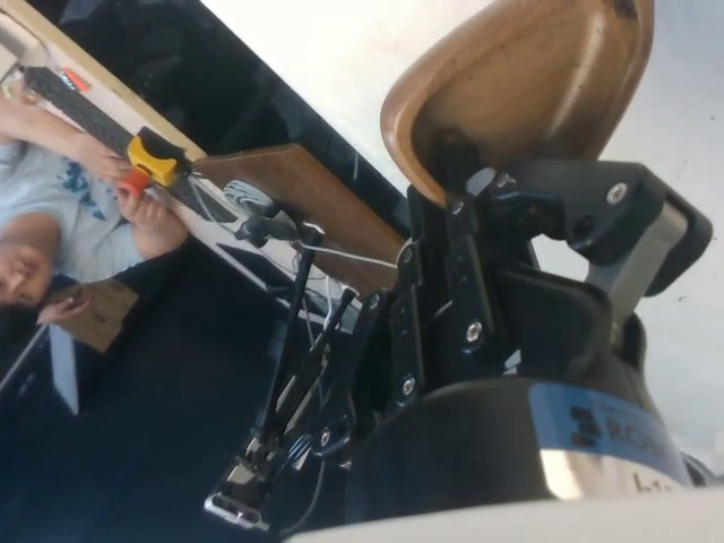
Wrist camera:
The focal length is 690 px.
[request] Can you tell if the spot at <170, 342> is closer to the camera than the spot at <669, 26>? True or false?
[reply] False
[request] What's the 3D distance the spot at <115, 425> to the spot at <170, 342>? Tell me briefly.
[reply] roughly 0.42 m
[request] Is the spot at <232, 406> less than 1.4 m out from the lens? True or false?
[reply] False
[request] Which one is more distant from the lens: the spot at <255, 173> or the spot at <115, 425>? Tell me briefly.
[reply] The spot at <115, 425> sits farther back.
[request] Depth of the spot at <48, 315> from the viewer? Tell me briefly.
[reply] I'd estimate 2.02 m.
[request] I want to know how far the spot at <255, 192> is from the camera. Tell me briefly.
[reply] Somewhere near 1.06 m.
[request] How far do you reckon the spot at <255, 192> is from the spot at <255, 173>? Tell me briefly.
[reply] My estimate is 0.07 m.
